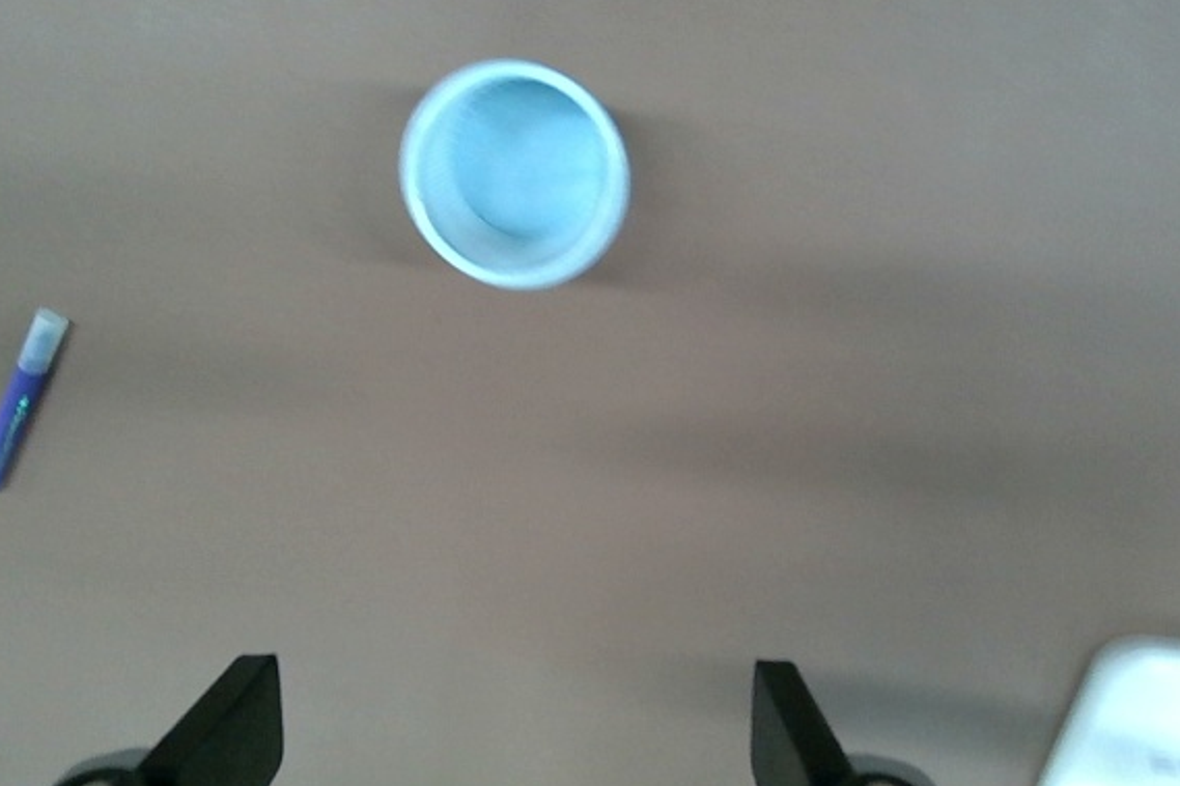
Width-wise, the blue cup comes in at 93 millimetres.
